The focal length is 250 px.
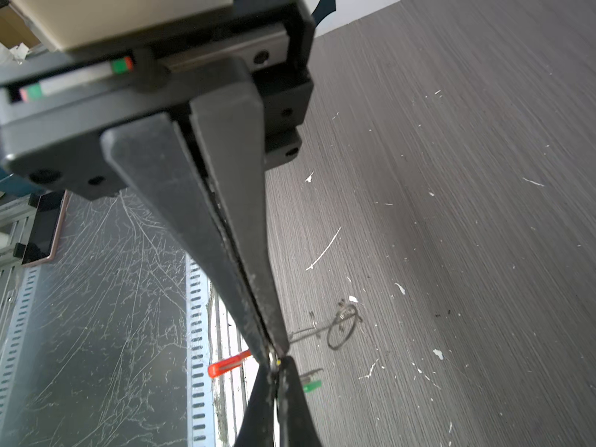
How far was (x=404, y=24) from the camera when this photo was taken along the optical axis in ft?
1.666

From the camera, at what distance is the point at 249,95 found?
0.070m

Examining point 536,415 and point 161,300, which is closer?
point 536,415

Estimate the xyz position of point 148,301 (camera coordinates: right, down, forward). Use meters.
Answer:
(-0.246, 0.120, 0.388)

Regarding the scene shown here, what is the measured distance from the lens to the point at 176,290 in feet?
1.264

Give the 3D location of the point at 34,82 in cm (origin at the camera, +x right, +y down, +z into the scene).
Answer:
(-7.2, -3.6, 6.2)

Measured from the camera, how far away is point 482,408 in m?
0.276

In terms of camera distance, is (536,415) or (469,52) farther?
(469,52)

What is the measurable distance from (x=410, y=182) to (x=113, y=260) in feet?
1.705

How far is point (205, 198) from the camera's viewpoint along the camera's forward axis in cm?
7.0

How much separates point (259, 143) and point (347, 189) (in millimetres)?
339

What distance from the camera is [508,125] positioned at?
388 mm

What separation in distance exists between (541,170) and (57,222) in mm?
838

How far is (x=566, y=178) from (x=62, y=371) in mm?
767

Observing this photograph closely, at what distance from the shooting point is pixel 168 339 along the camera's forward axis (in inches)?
14.12

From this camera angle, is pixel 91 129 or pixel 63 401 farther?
pixel 63 401

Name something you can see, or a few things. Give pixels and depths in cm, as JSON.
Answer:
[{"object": "green tag", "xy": [312, 386], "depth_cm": 29.8}]

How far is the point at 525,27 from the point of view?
0.446 m
